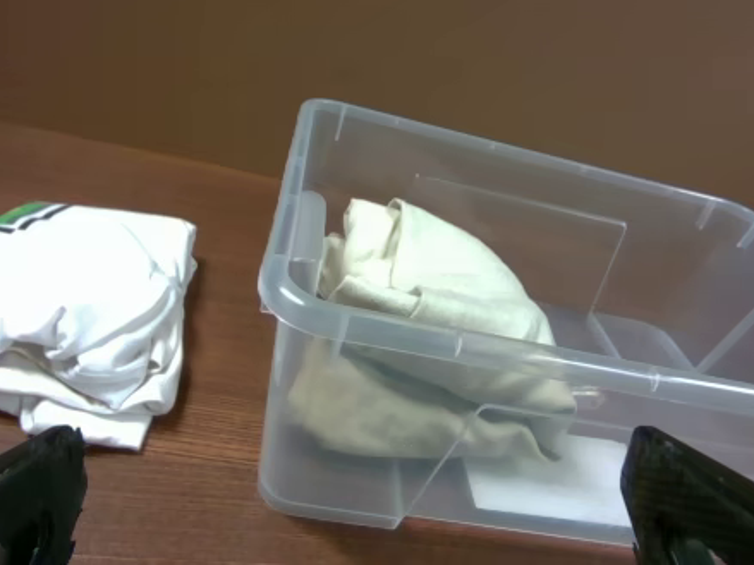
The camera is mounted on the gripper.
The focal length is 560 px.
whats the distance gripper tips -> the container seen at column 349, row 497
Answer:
Approximately 7.4 in.
